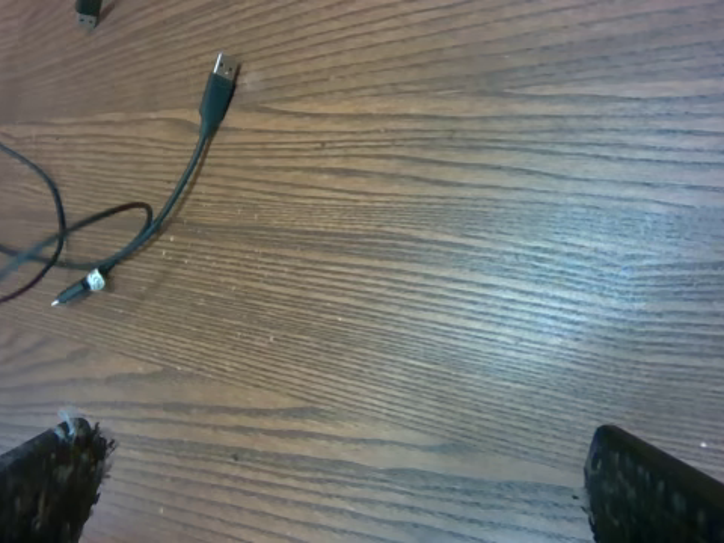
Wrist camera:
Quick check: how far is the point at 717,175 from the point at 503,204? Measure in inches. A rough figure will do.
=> 3 inches
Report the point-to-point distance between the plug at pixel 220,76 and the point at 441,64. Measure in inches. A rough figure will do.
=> 5 inches
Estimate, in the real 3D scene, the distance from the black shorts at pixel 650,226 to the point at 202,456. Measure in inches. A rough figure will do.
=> not found
